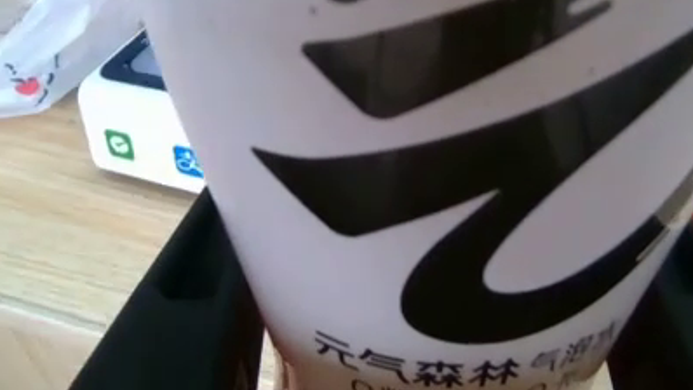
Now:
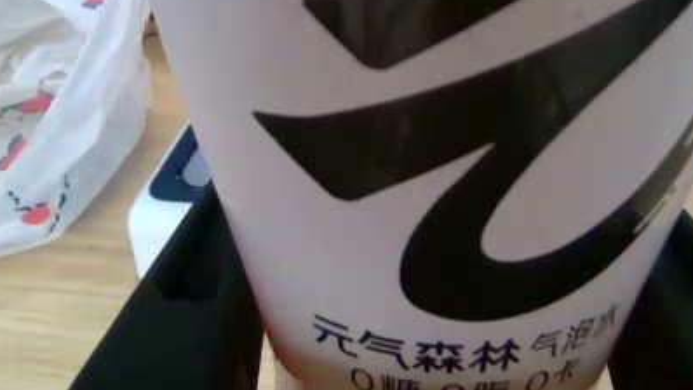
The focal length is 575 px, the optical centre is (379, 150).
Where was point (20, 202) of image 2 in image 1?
[15, 74]
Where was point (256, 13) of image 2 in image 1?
moved
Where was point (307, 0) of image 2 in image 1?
moved
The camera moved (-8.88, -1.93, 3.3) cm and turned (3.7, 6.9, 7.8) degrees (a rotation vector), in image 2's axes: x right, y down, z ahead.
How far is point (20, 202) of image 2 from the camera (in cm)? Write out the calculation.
Match in image 1: (15, 74)
Lens distortion: small
With the camera's turn undone = (15, 74) rotated by (-3.7, -6.9, -7.8) degrees = (-94, 166)
Disparity in x = -94 - 20 = -114 px
Pixels from centre = -94 - 379 = -473 px
Depth = (focal length * move right - pixels from centre * move ahead) / disparity = (575 * (-8.88) - (-473) * 3.3) / (-114) = (-5106 - (-1560.9)) / (-114) = -3545.1 / (-114) = 31.1 cm
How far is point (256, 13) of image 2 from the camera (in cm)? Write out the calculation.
Match in image 1: it moved, so can't triangulate
Estimated depth ~ 5.1 cm
